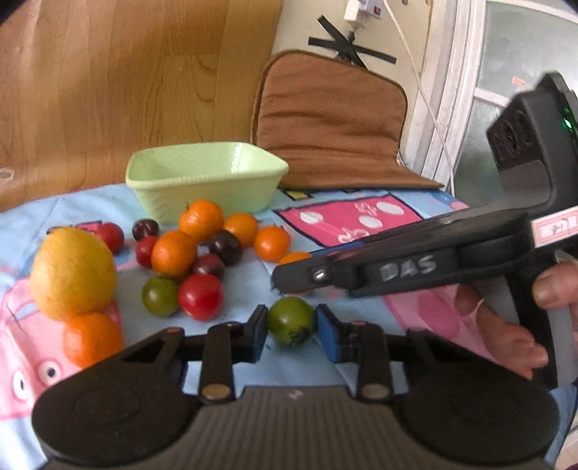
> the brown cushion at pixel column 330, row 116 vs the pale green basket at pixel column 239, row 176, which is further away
The brown cushion.
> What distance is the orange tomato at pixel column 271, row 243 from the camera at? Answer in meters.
0.214 meters.
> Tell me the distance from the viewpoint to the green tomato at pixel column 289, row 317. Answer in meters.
0.138 meters.
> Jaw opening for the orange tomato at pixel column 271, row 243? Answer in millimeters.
29 millimeters.
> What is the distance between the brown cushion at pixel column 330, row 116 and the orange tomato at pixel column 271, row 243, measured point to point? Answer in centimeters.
37.9 centimeters.
